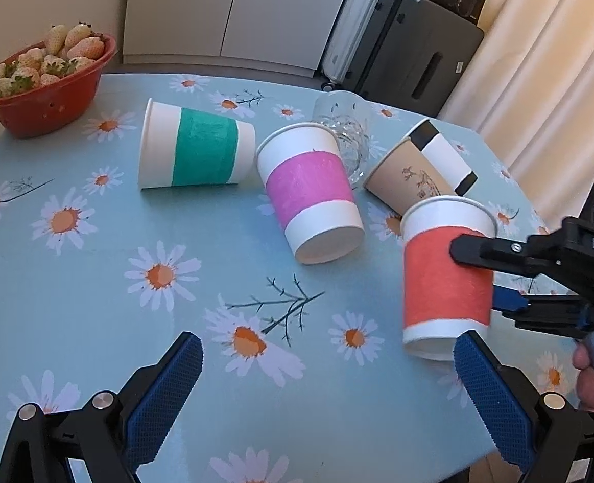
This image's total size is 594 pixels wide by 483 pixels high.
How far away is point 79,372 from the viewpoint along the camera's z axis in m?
0.15

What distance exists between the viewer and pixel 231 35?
126.8 cm

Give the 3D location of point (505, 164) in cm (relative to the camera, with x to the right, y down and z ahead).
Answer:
(75.1, -28.6, 94.1)

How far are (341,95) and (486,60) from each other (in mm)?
1082

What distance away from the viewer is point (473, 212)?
18.3cm

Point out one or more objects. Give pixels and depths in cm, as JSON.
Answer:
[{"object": "white cup", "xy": [447, 275], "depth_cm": 16.6}]

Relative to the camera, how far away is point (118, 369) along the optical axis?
15.9 cm

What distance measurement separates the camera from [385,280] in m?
0.26

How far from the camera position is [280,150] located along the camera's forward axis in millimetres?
232

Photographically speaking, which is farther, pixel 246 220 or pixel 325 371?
pixel 246 220

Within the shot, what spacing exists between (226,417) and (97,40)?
414 millimetres

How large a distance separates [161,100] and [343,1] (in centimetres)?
136.5

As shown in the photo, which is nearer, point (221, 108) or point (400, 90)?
point (221, 108)

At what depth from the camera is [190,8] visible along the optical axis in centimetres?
110.3

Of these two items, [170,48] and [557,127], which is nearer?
[557,127]

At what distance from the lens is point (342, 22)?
4.079ft

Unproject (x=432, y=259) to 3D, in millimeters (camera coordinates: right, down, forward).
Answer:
(81, 11, 176)

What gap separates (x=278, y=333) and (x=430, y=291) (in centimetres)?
10.1
